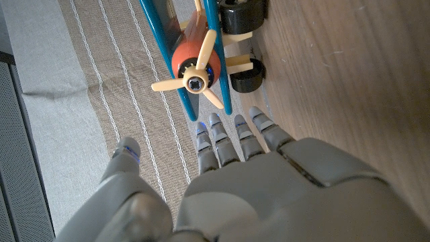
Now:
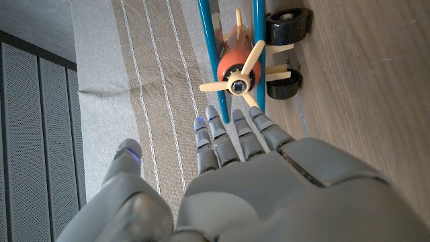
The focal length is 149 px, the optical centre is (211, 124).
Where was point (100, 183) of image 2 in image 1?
[65, 196]
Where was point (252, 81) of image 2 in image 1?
[211, 76]
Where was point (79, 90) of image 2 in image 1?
[24, 92]
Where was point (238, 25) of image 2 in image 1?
[197, 10]
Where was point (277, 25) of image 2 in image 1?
[232, 11]
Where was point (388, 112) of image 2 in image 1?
[340, 109]
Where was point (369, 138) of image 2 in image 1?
[326, 134]
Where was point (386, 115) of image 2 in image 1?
[339, 112]
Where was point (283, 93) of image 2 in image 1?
[247, 86]
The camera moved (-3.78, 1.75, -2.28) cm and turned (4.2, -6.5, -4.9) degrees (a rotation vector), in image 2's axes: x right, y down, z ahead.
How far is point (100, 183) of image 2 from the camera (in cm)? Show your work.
Match in image 1: (65, 196)
Lens distortion: small, but non-square pixels can throw off triangulation
Depth ≈ 63.5 cm
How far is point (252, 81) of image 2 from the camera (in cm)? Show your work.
Match in image 1: (211, 76)
Lens distortion: small
Without the rotation = (211, 76) rotated by (-4.2, 6.5, 4.9) degrees = (231, 88)
Parallax in x = 231 − 252 = -21 px
Pixels from centre = 231 − 211 = 20 px
Depth = (focal length × move right − pixels from centre × move ahead) / parallax = (149 × (-3.78) − 20 × (-2.28)) / (-21) = (-563.22 − (-45.6)) / (-21) = -517.62 / (-21) = 24.6 cm
